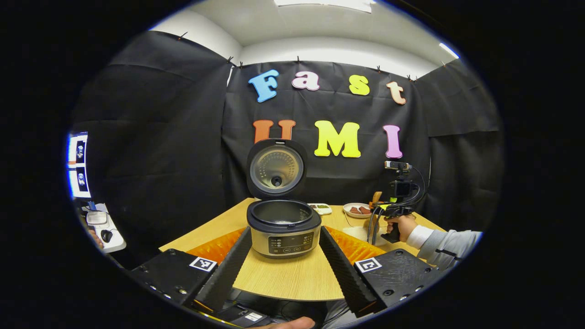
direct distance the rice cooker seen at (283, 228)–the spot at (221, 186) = 857 mm
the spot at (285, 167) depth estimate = 522 mm
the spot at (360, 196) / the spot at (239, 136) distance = 1041 mm
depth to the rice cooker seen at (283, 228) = 342 mm
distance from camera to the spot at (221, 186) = 1022 mm
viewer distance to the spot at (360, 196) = 990 mm
